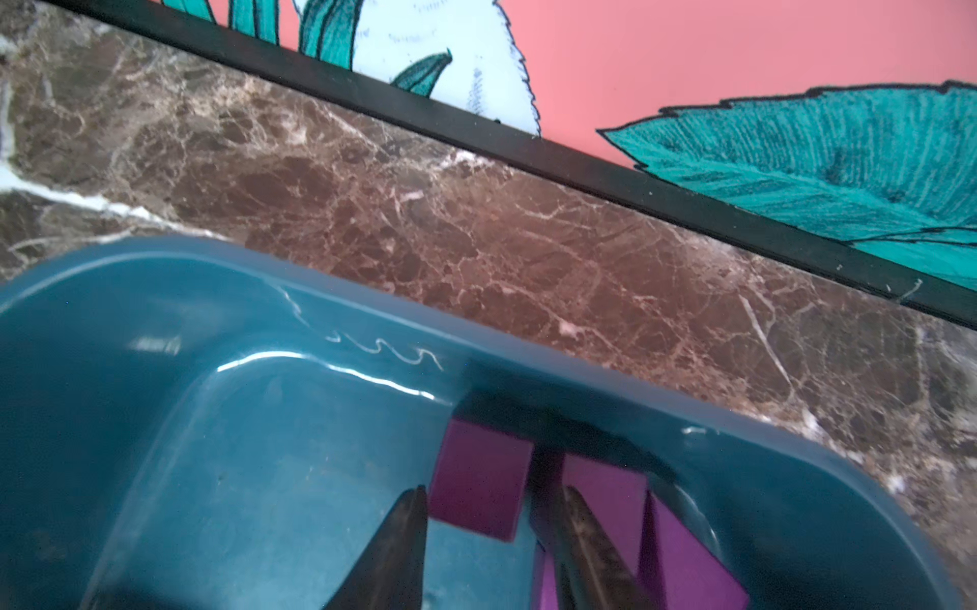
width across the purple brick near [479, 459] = 2.8 centimeters
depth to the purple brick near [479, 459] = 10.8 centimeters
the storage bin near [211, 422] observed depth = 12.9 centimeters
